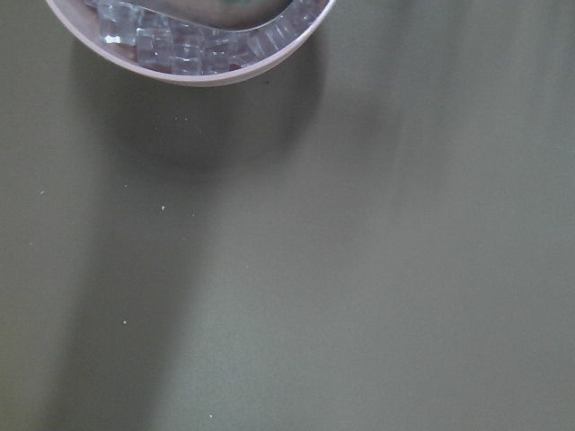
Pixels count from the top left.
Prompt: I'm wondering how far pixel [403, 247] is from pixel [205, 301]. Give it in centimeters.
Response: That's roughly 17.2 centimeters.

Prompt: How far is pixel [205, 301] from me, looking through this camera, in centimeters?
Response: Approximately 34.5 centimeters.

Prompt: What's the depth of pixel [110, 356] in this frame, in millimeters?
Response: Its depth is about 342 millimeters.

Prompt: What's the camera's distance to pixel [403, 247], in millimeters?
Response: 350 millimeters from the camera.

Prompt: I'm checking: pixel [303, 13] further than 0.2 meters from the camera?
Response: Yes

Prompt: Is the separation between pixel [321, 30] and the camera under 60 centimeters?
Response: Yes

